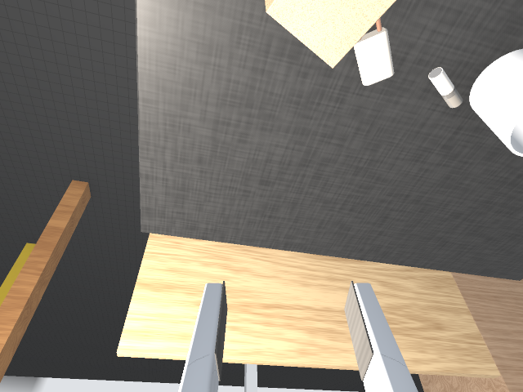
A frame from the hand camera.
**Question:** Should the end effector go left or right so it's aligned with the plug? Return JSON.
**Answer:** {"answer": "right"}

**Question:** Determine whether the battery is within 5.1 inches of the end-effector fingertips. Return JSON.
**Answer:** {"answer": false}

**Question:** Along the direction of approach, how far does the plug lie ahead of the tips? [inches] A rough figure will do. Return JSON.
**Answer:** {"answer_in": 10}

